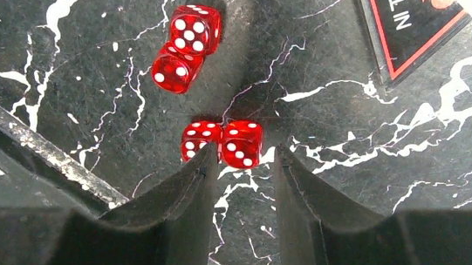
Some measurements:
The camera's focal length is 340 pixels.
the red die at (196, 32) grasp width: 0.021 metres
distance from camera to the red die at (196, 32): 0.136 metres
